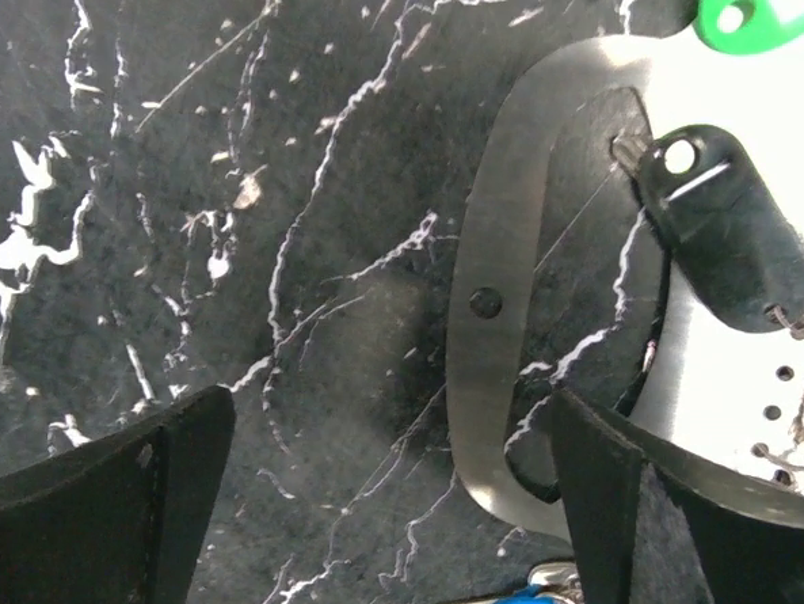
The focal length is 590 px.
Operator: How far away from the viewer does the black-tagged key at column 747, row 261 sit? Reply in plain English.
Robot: As far as I can tell, the black-tagged key at column 747, row 261 is 129 millimetres from the camera.
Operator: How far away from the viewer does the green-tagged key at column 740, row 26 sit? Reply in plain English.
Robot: As far as I can tell, the green-tagged key at column 740, row 26 is 112 millimetres from the camera.
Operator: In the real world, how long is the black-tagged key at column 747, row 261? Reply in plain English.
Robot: The real-world length of the black-tagged key at column 747, row 261 comes to approximately 51 millimetres.
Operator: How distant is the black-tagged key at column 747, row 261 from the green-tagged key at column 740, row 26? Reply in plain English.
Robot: In the real scene, the green-tagged key at column 740, row 26 and the black-tagged key at column 747, row 261 are separated by 48 millimetres, point to point.
